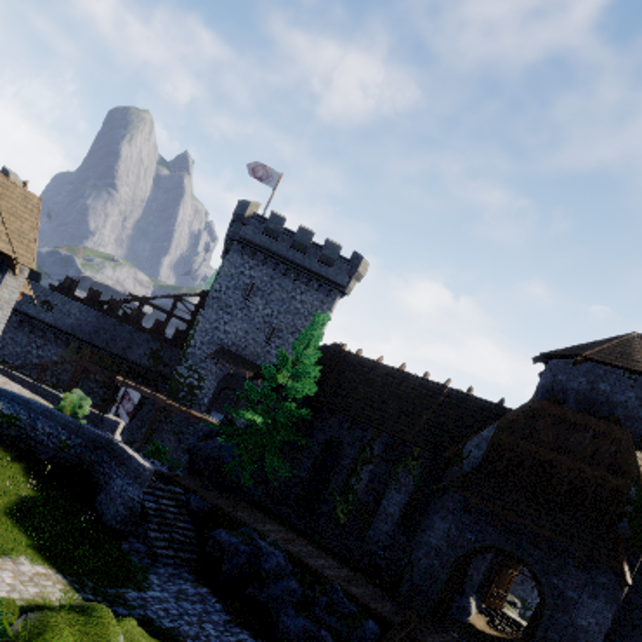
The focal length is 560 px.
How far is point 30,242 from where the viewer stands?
2400cm

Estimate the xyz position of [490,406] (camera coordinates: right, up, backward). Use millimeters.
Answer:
(7428, -4031, -26218)

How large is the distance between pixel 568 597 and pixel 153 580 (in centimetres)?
1352

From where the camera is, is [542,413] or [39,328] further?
[39,328]

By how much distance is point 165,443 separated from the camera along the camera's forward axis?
42.4 meters

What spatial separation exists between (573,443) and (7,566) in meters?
18.4

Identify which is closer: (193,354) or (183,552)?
(183,552)

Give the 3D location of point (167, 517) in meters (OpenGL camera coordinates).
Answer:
(-6.00, -7.69, -20.27)

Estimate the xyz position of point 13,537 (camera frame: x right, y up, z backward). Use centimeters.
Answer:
(-929, -650, -1495)

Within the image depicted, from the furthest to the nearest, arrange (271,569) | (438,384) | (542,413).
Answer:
(438,384) → (542,413) → (271,569)

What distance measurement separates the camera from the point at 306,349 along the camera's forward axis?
88.3ft

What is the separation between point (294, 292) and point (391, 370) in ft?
62.8

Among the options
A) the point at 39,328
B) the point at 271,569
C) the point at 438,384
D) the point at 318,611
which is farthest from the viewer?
the point at 39,328

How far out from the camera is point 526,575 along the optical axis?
52.8 m

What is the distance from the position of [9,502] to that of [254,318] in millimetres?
29514

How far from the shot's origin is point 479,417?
1016 inches

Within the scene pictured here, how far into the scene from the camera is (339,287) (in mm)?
47210

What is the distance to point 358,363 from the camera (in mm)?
29826

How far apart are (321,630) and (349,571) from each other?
17.5 ft

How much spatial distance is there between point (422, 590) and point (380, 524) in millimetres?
4574

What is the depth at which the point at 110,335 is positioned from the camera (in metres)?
44.2

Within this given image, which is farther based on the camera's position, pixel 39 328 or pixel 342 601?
pixel 39 328

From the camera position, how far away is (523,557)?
63.1 ft
